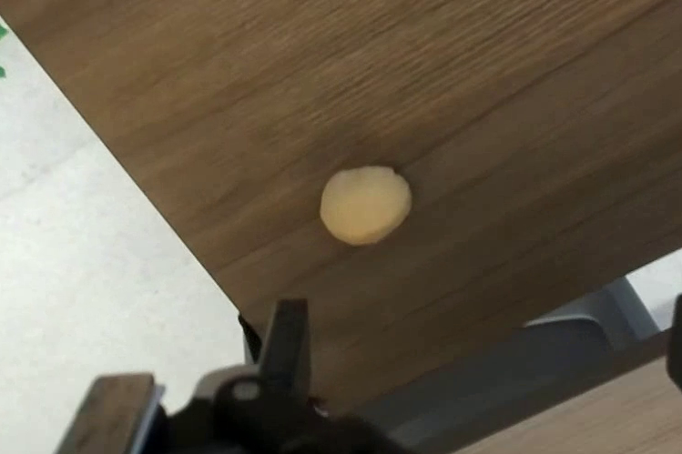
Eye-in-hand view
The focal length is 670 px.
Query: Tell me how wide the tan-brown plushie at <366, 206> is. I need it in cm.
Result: approx. 5.2 cm
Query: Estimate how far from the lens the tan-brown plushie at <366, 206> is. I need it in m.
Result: approx. 0.362 m
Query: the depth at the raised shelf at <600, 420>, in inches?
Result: approx. 12.6 in
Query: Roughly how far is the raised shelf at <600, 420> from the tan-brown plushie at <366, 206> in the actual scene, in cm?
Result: approx. 16.1 cm
